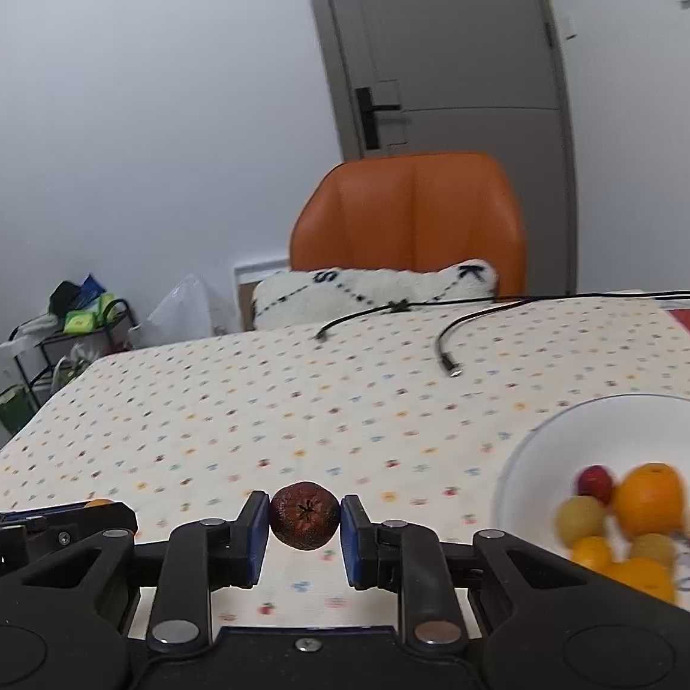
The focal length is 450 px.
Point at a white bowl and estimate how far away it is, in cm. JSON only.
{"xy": [669, 420], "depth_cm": 20.6}
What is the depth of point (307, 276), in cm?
84.4
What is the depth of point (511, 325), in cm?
41.3
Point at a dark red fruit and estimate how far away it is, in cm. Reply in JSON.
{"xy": [303, 512], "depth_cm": 12.4}
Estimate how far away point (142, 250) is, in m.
1.702
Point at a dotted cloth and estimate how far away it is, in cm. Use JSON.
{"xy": [176, 431], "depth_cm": 36.2}
